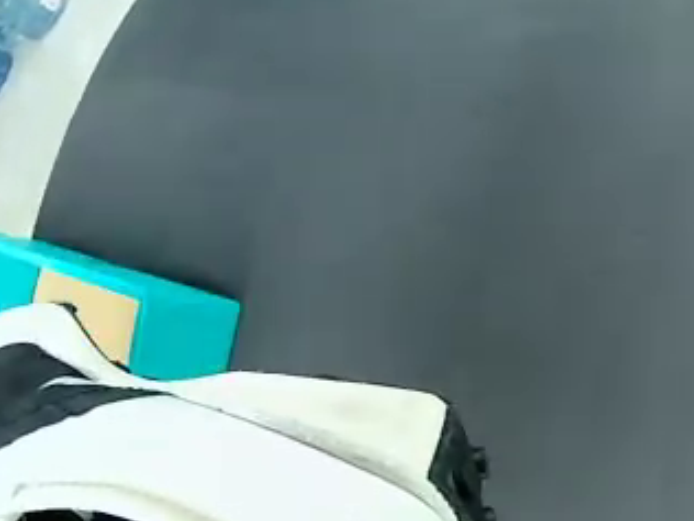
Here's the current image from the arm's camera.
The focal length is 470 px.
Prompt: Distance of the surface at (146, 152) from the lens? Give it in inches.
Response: Around 17.7 inches.

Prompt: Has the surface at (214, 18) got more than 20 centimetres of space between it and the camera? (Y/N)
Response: Y

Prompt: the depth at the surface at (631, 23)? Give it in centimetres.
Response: Maybe 36.7 centimetres.

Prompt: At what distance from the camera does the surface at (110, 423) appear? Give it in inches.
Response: About 3.1 inches from the camera.

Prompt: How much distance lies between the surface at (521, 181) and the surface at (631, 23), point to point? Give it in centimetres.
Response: Straight line: 22.5 centimetres.

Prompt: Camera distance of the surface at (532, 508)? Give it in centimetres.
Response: Looks like 32.4 centimetres.

